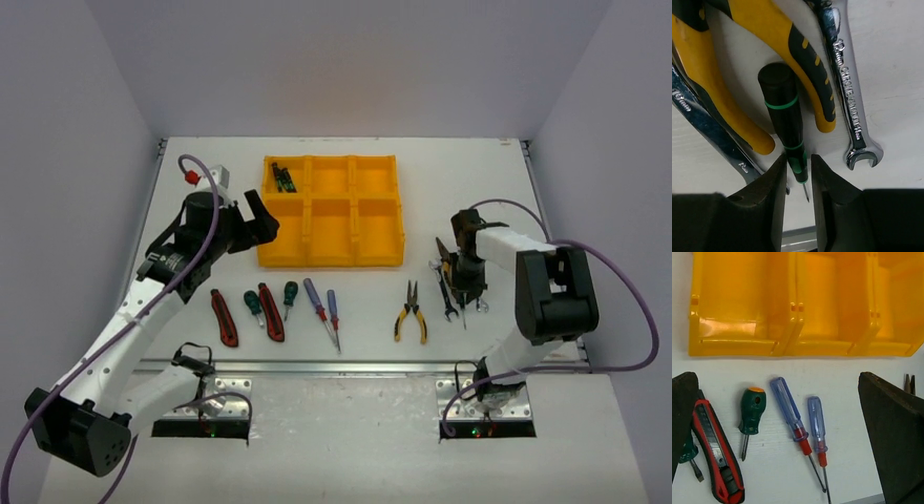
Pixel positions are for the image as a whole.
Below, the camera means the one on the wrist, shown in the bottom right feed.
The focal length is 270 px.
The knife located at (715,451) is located 8.9 inches from the end effector's fingertips.
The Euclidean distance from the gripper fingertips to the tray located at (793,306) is 7.2 inches.
